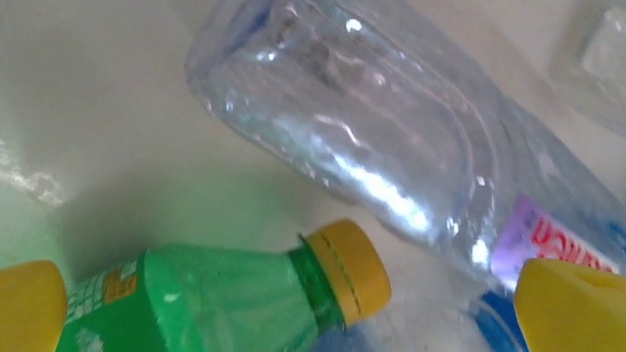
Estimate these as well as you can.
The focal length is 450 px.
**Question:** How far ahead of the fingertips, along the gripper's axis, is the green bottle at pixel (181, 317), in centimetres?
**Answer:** ~1.1 centimetres.

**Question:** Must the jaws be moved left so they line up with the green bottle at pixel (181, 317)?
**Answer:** Yes.

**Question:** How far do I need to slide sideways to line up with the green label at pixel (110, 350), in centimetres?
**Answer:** 4.2 centimetres to the left.

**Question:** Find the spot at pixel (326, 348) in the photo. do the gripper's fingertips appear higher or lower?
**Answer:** Higher.

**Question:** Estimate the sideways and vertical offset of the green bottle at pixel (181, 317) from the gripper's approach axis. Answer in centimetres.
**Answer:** 2.7 centimetres to the left; 2.3 centimetres down.

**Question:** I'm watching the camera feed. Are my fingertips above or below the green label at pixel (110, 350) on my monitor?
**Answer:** Above.

